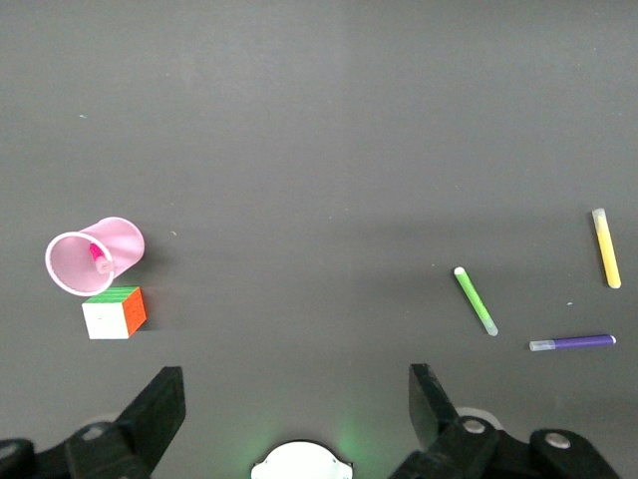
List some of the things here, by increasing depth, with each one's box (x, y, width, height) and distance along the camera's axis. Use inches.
1. rubik's cube: [82, 286, 65, 53], 19.5 in
2. yellow marker: [592, 209, 29, 79], 22.1 in
3. green marker: [454, 266, 44, 70], 22.6 in
4. purple marker: [529, 334, 87, 17], 23.7 in

